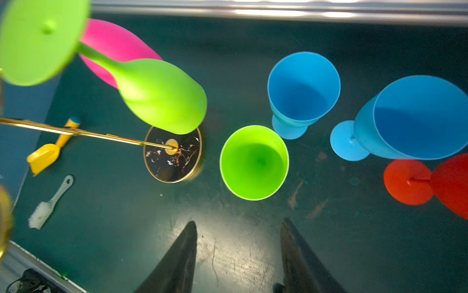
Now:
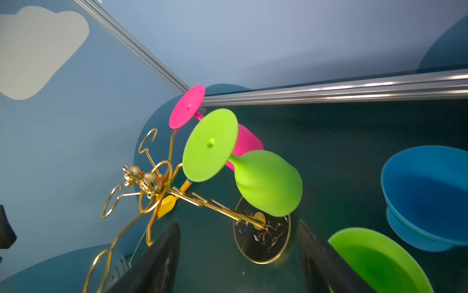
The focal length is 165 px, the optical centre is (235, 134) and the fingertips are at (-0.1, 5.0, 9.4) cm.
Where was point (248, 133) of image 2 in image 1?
[140, 42]
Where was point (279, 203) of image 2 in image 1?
[181, 118]
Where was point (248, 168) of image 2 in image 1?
[135, 78]
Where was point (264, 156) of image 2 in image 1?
[156, 64]
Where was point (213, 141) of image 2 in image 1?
[52, 24]
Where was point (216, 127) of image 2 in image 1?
[55, 3]
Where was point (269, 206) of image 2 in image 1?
[170, 123]
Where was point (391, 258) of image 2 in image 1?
[270, 146]
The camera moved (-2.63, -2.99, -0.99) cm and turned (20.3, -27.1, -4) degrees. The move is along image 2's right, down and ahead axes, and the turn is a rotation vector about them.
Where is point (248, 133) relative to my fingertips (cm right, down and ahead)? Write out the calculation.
Match in image 1: (140, 42)
Lens distortion: small, but non-square pixels can throw off triangulation
Depth ≈ 31.4 cm
Right of the camera = (x - centre x) × depth / focal length = (248 - 235) × 31.4 / 165 = 2.5 cm
Down from the camera = (y - centre y) × depth / focal length = (133 - 134) × 31.4 / 165 = -0.2 cm
Offset = (right, down, depth) - fingertips = (2.5, -0.2, 31.4) - (-0.1, 5.0, 9.4) = (2.6, -5.2, 22.0) cm
If I closed now, would that point be between the fingertips? no
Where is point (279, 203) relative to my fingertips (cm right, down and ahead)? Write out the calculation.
Match in image 1: (181, 118)
Lens distortion: small, but non-square pixels can throw off triangulation
Depth ≈ 21.4 cm
Right of the camera ≈ 5.7 cm
Down from the camera ≈ 8.4 cm
Offset = (right, down, depth) - fingertips = (5.7, 8.4, 21.4) - (-0.1, 5.0, 9.4) = (5.8, 3.4, 12.0) cm
If I closed now, would that point be between the fingertips? no
